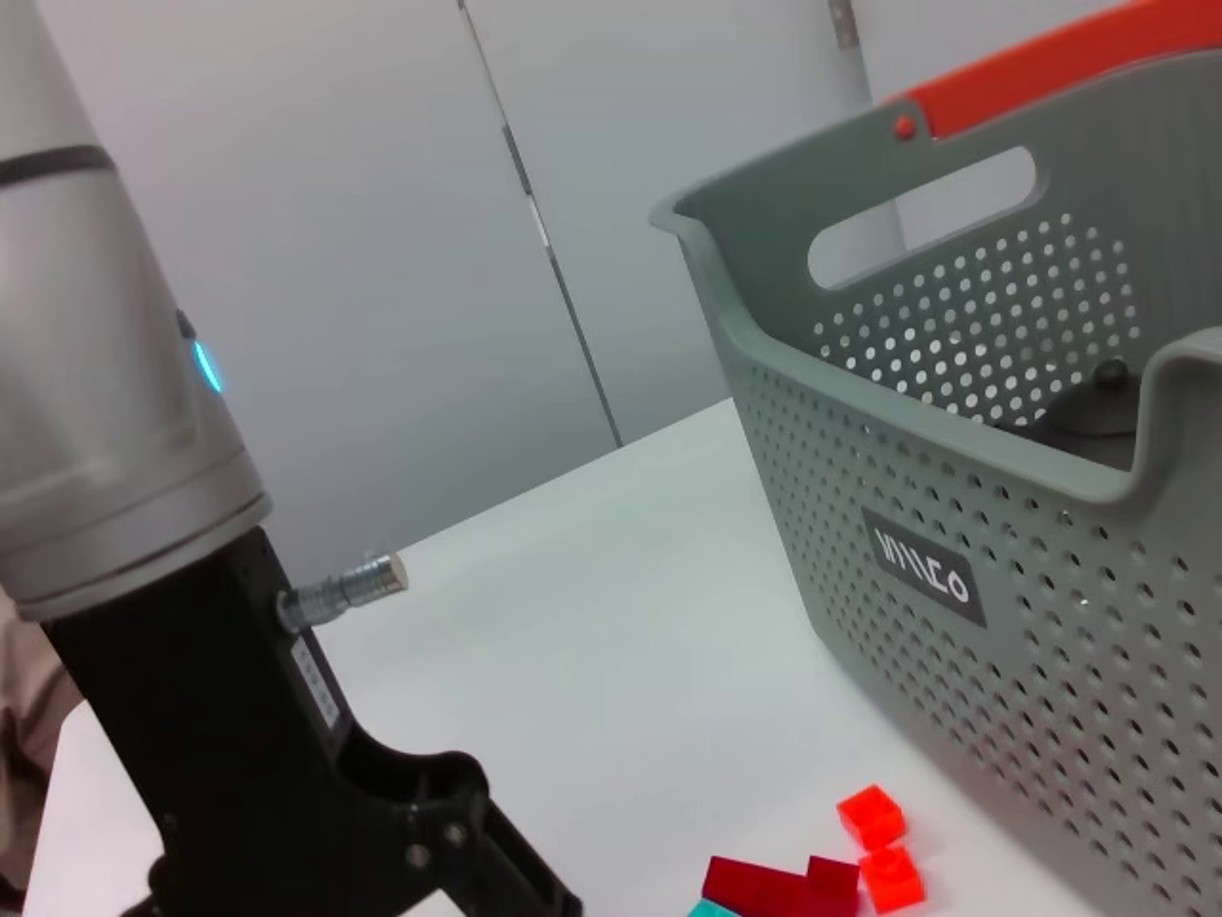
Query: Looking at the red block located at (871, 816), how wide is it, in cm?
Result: 1.7 cm.
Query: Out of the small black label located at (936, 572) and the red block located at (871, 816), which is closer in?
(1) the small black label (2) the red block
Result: (1)
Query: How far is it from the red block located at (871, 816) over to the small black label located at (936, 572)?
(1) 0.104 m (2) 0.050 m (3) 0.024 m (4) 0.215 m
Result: (1)
